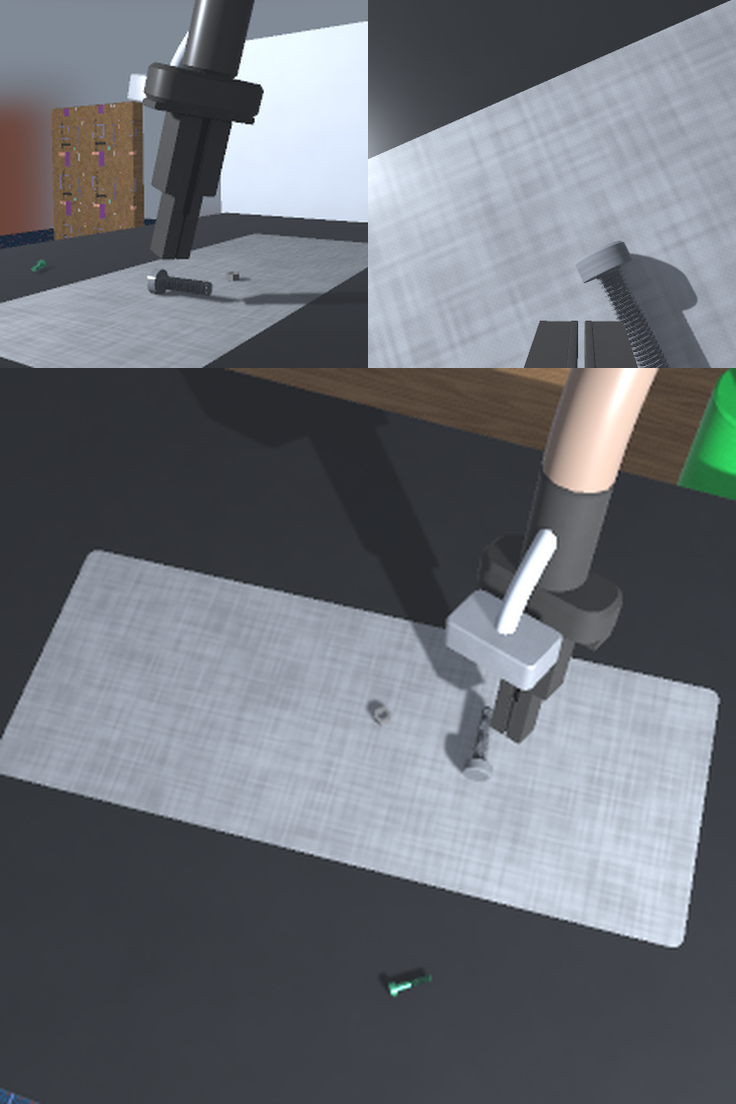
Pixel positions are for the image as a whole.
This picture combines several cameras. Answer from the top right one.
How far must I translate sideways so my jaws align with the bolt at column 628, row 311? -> right: 0.018 metres
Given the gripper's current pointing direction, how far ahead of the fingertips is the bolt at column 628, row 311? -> 0.026 metres
